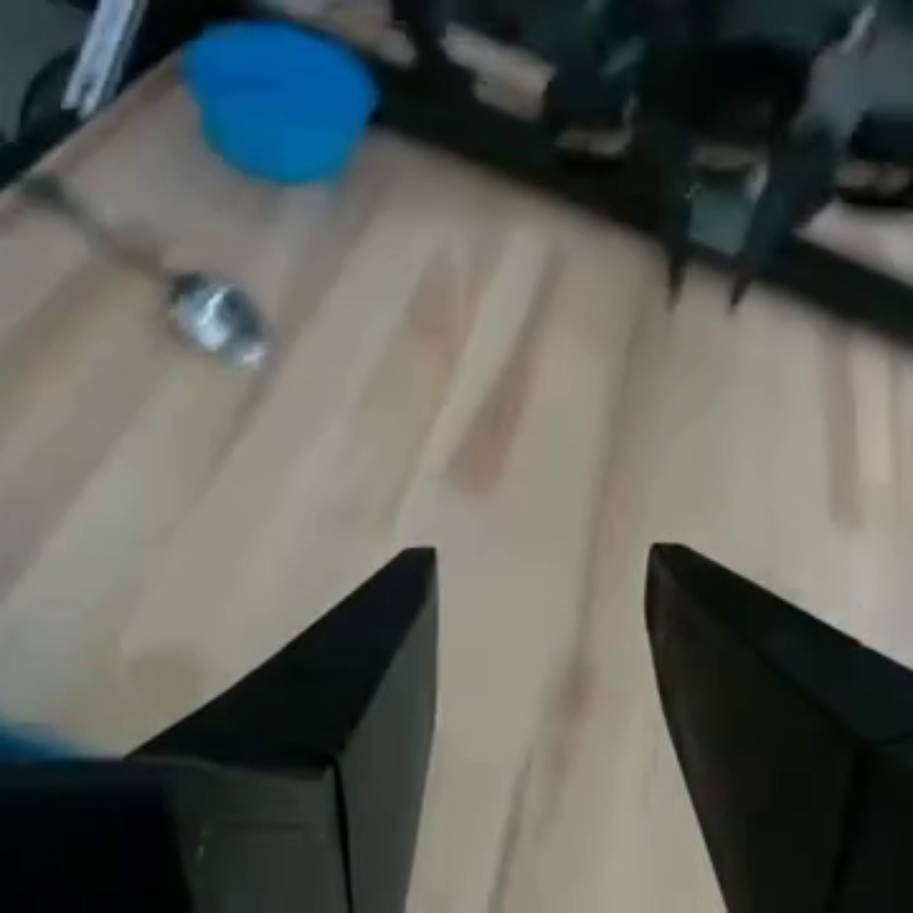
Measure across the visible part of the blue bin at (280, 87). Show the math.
True span ≈ 11.4 cm
Opposite edges: (183, 68), (362, 133)
Apparent span = √((362 - 183)² + (133 - 68)²) = 190 px
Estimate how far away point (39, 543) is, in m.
0.348
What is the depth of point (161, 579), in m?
0.354
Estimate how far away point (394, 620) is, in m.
0.082
